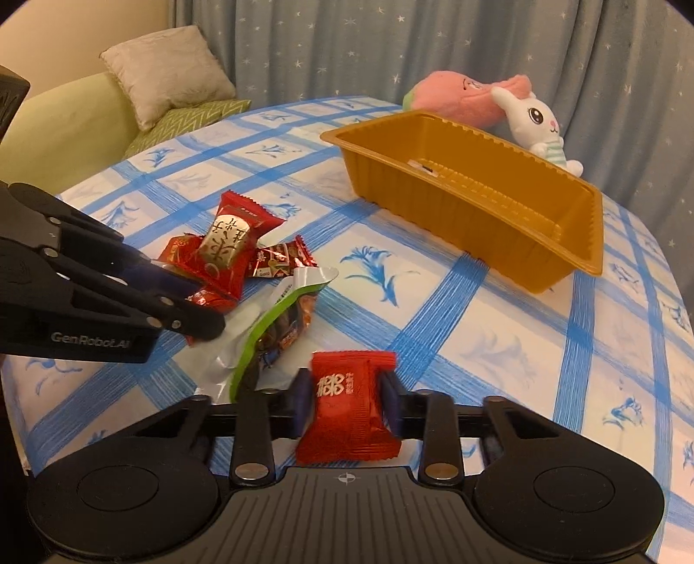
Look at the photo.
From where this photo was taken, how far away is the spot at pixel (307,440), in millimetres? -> 119
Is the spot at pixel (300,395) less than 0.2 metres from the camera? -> yes
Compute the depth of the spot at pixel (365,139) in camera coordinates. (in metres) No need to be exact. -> 0.32
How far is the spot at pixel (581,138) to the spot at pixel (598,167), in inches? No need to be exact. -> 3
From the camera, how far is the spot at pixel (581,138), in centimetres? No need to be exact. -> 52
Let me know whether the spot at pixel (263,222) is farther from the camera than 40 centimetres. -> no
